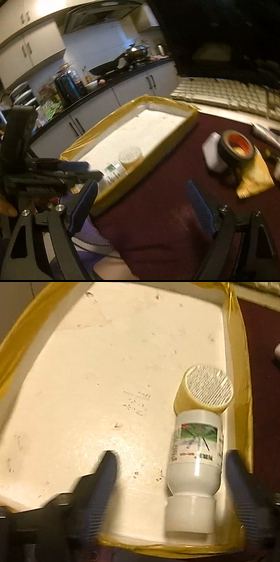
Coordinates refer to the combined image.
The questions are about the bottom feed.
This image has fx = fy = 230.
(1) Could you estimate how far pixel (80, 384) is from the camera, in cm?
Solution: 18.5cm.
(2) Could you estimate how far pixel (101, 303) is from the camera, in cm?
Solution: 23.3cm.
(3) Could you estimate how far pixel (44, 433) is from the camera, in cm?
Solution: 16.3cm.
